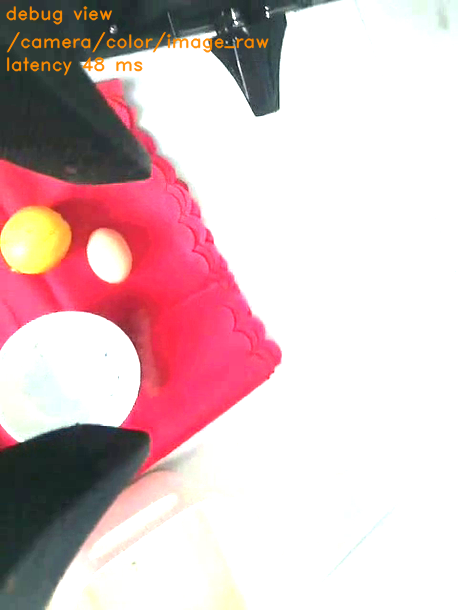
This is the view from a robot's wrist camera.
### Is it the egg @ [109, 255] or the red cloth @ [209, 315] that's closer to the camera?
The nearer one is the egg.

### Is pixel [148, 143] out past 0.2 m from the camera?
yes

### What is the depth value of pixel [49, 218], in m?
That's 0.439 m.

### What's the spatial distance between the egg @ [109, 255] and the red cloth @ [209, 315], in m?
The distance is about 0.141 m.

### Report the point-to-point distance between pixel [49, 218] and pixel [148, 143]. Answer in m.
Roughly 0.159 m.

